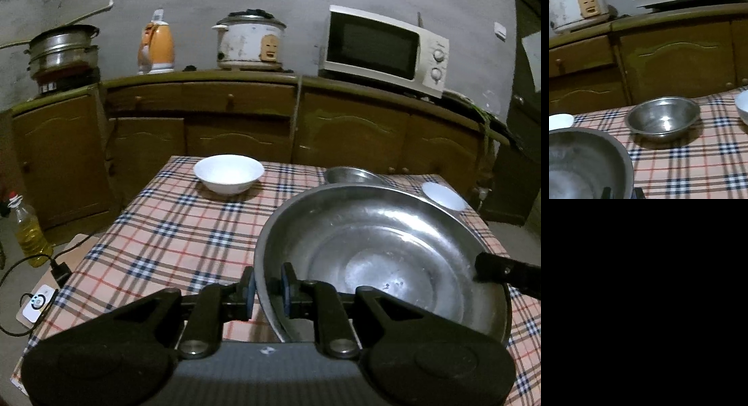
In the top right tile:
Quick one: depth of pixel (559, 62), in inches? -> Approximately 33.0 in.
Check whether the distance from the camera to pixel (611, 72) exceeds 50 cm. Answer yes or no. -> Yes.
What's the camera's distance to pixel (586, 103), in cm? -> Approximately 92.5 cm.
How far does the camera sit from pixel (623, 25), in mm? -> Approximately 784 mm.
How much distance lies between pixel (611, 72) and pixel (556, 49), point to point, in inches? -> Approximately 8.6 in.
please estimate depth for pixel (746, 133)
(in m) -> Approximately 0.500 m.
